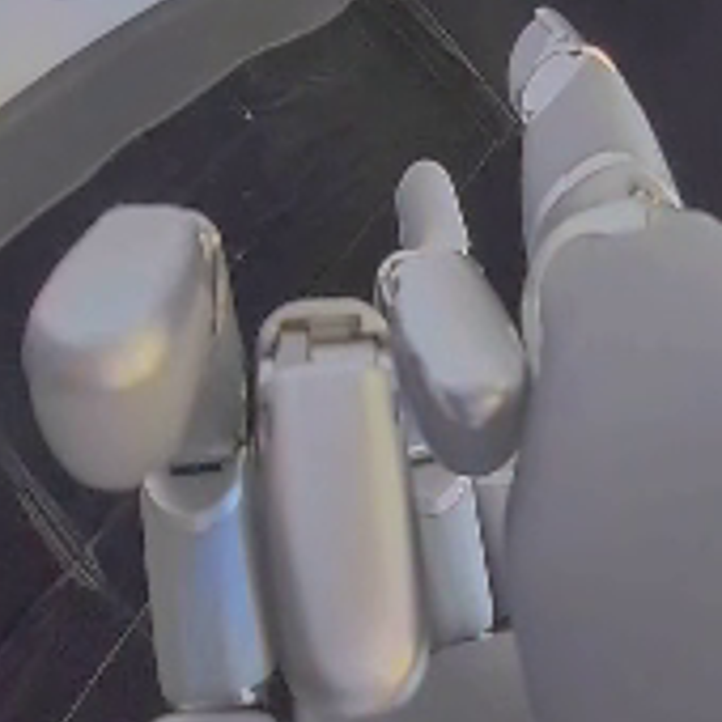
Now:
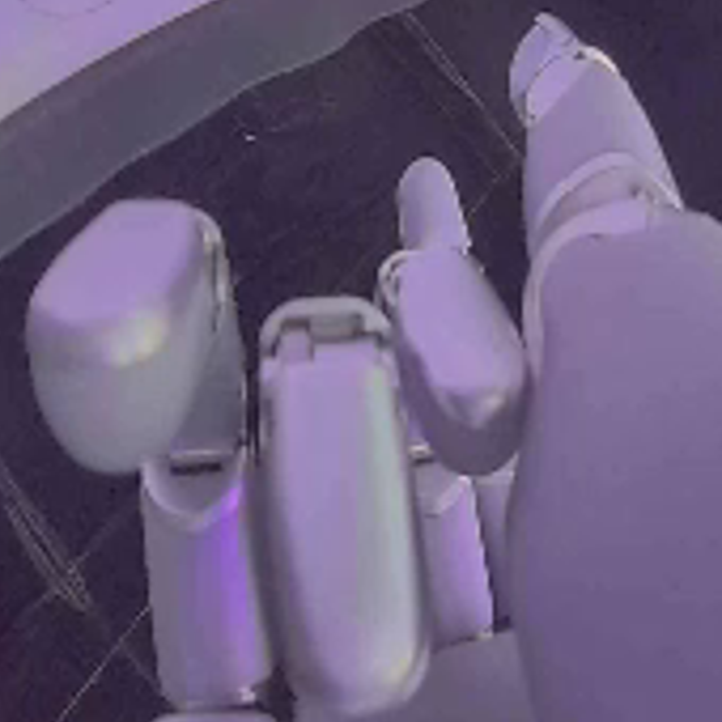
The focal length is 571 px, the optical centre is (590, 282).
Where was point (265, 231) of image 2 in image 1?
[264, 207]
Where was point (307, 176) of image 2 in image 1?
[305, 150]
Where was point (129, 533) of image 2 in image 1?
[135, 524]
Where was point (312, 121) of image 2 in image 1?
[307, 95]
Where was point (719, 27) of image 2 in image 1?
out of view
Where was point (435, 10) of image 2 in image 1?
out of view
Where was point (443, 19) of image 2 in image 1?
out of view
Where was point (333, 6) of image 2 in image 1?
out of view
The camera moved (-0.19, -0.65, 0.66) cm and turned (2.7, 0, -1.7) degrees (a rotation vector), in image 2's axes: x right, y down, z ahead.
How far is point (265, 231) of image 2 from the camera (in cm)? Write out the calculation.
Same point in image 1: (264, 207)
Lens distortion: too large to triangulate
Depth by eye ≈ 71.7 cm
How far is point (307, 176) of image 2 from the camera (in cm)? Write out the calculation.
Same point in image 1: (305, 150)
Lens distortion: too large to triangulate
Depth by eye ≈ 76.8 cm
